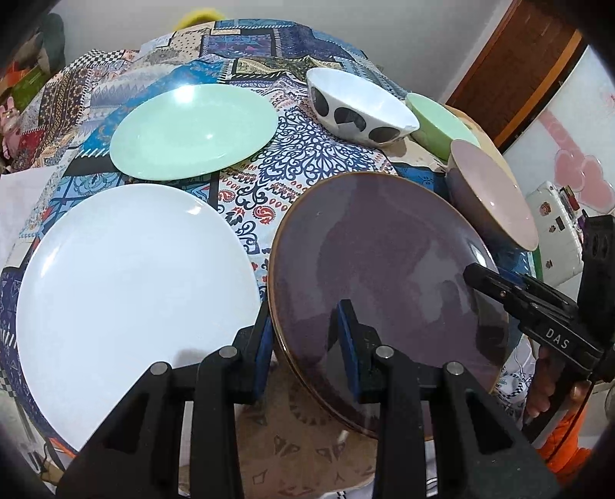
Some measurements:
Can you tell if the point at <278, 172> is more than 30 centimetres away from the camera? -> No
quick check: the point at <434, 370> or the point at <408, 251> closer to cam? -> The point at <434, 370>
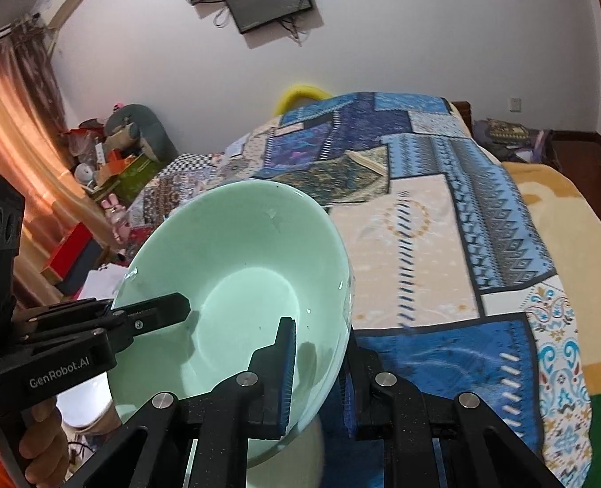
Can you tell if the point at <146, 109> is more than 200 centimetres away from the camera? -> No
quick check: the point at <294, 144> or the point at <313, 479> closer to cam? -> The point at <313, 479>
